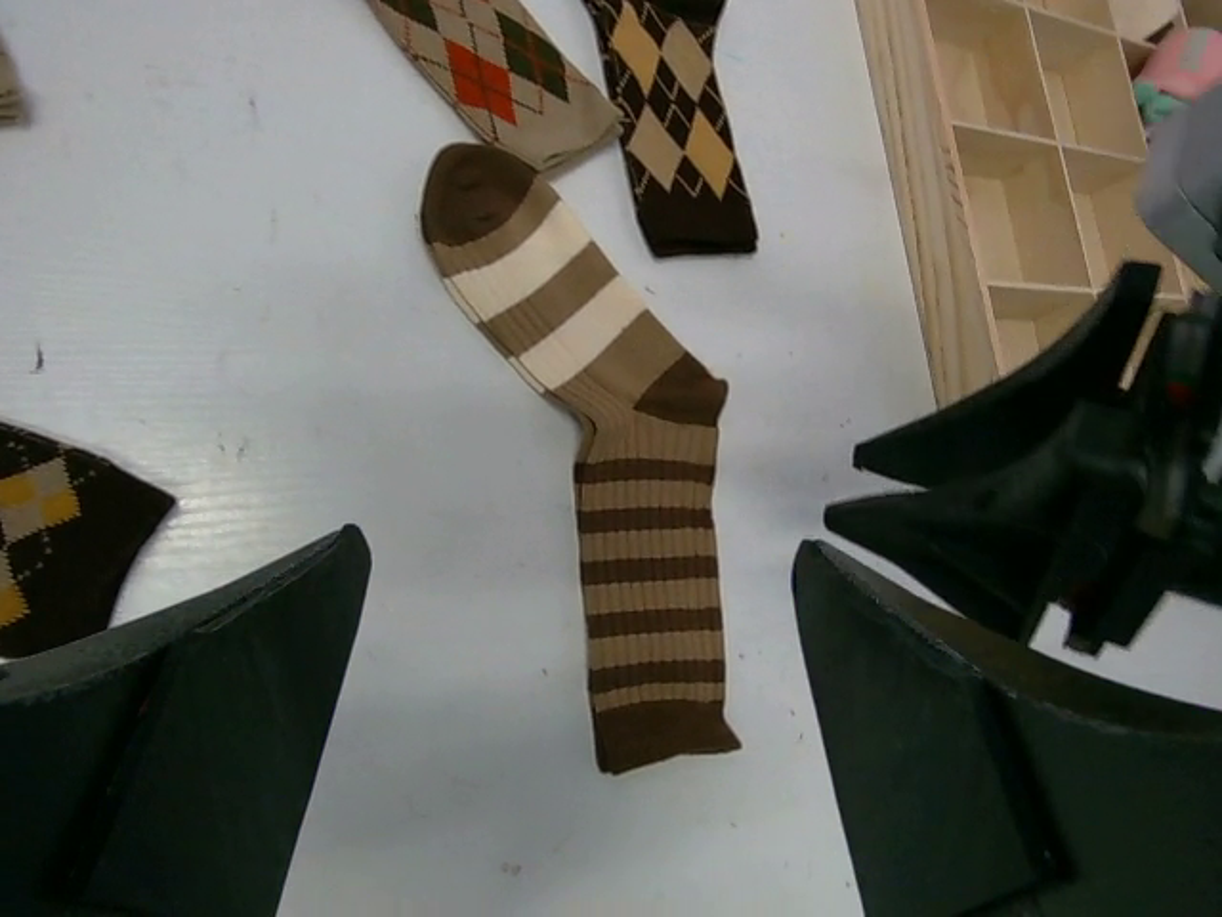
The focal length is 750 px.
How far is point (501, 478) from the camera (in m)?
0.354
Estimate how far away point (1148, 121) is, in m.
0.574
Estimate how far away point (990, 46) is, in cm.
55.3
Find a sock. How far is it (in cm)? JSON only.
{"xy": [520, 262], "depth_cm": 37.2}
